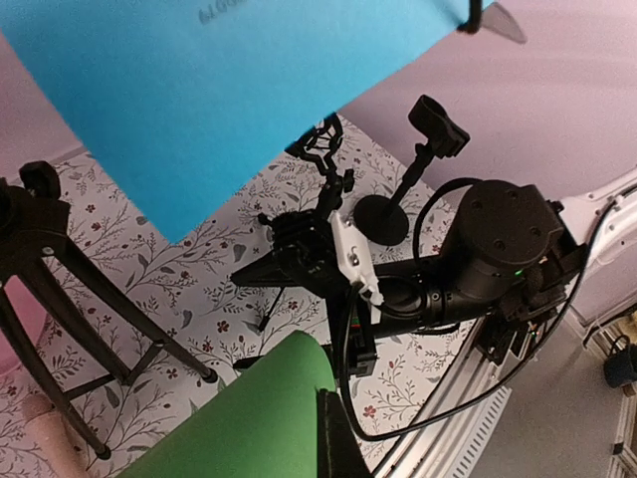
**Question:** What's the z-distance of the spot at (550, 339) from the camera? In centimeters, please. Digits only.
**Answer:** 57.4

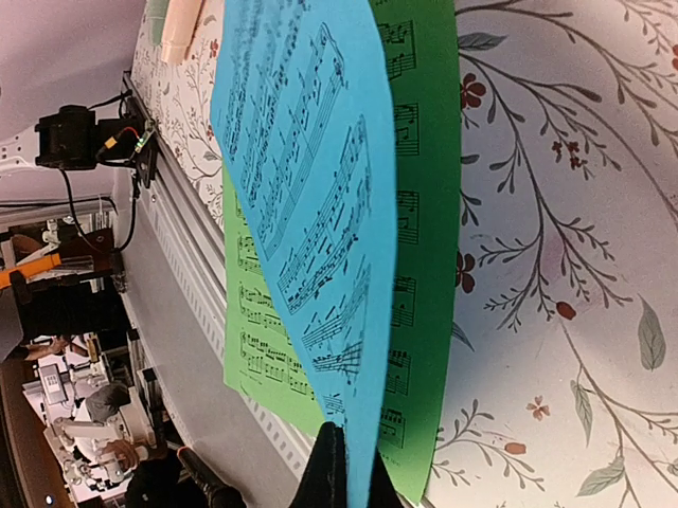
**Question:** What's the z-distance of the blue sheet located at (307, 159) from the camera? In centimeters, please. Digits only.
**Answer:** 17.3

